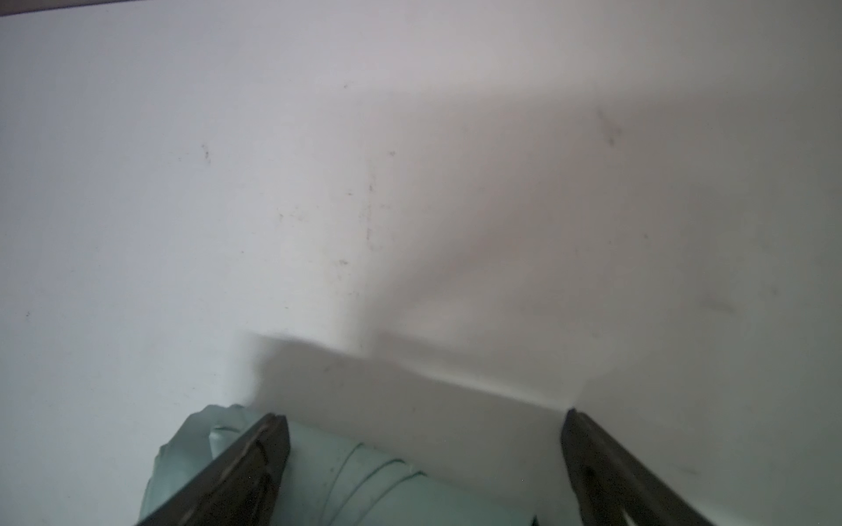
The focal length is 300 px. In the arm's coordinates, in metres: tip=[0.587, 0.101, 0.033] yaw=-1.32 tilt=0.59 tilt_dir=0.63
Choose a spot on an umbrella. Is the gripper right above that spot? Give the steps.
Umbrella: at (365, 483)
Spot straight below the gripper: (433, 408)
Gap right in the image ≈ -0.017 m
Gap up in the image ≈ -0.015 m
Image right, in the arm's axes = (cos(yaw), sin(yaw)) = (cos(-1.32), sin(-1.32)) = (0.248, -0.969)
Image up, in the arm's axes = (-sin(yaw), cos(yaw)) = (0.969, 0.248)
Move = gap right * image right + gap up * image up = -0.017 * (0.248, -0.969) + (-0.015) * (0.969, 0.248) = (-0.019, 0.013) m
Goal = tip + move = (0.587, 0.101) + (-0.019, 0.013) = (0.568, 0.114) m
Length of the move = sqrt((-0.019)^2 + 0.013^2) = 0.023 m
Lined up (within 0.02 m)? 0.023 >= 0.02, so no
